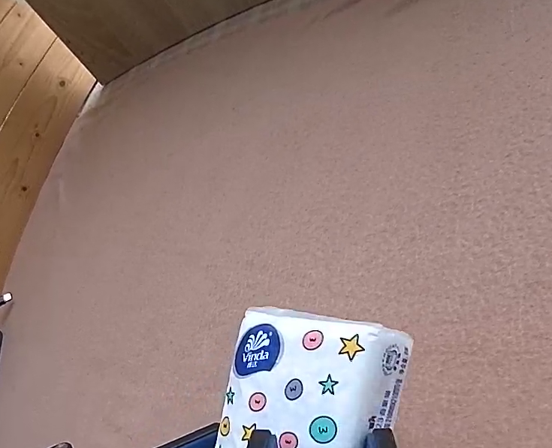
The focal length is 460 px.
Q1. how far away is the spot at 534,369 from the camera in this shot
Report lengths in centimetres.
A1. roughly 15.6 cm

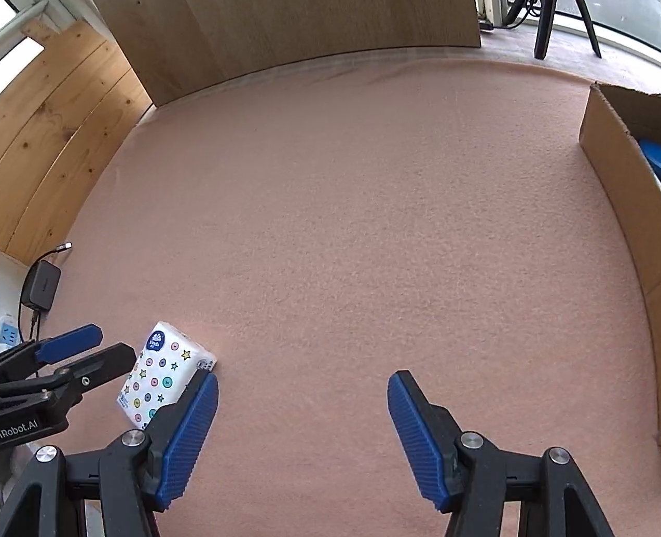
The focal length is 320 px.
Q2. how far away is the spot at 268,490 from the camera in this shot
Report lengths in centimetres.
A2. roughly 16.0 cm

